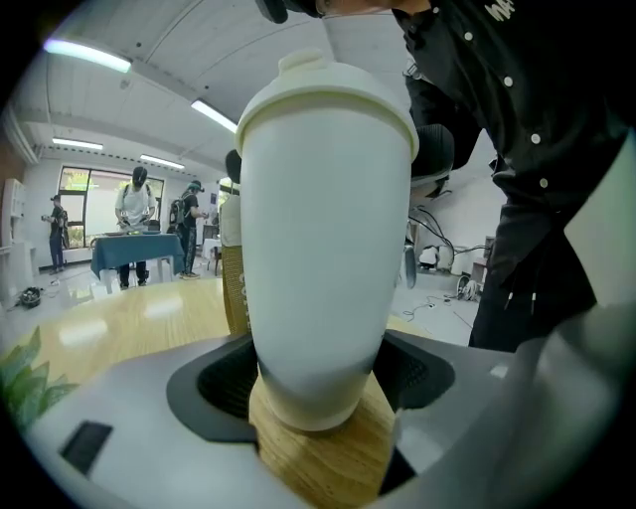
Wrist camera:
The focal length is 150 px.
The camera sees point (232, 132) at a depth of 230.9 cm.
